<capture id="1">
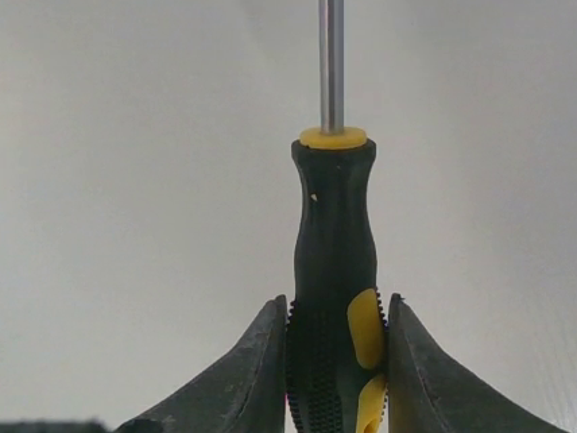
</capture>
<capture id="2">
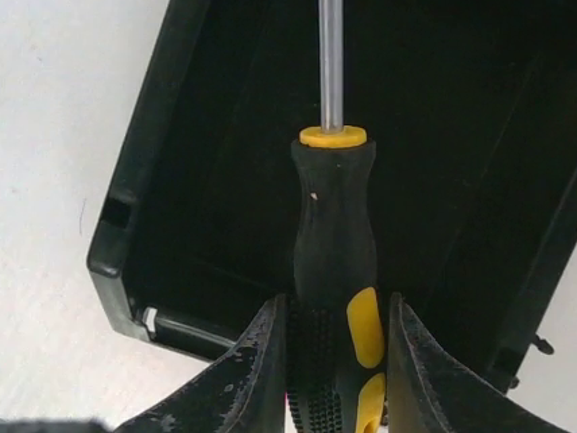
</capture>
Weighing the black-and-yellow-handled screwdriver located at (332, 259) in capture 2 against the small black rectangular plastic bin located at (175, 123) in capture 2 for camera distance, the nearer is the black-and-yellow-handled screwdriver.
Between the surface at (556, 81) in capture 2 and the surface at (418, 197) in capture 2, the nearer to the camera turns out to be the surface at (556, 81) in capture 2.
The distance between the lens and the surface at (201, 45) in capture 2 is 0.16 m.
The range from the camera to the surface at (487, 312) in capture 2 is 0.18 m.
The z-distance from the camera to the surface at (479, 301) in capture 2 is 0.19 m.
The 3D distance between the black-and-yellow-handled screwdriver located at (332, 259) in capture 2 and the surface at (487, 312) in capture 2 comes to 0.08 m.
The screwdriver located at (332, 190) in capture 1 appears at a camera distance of 0.12 m.
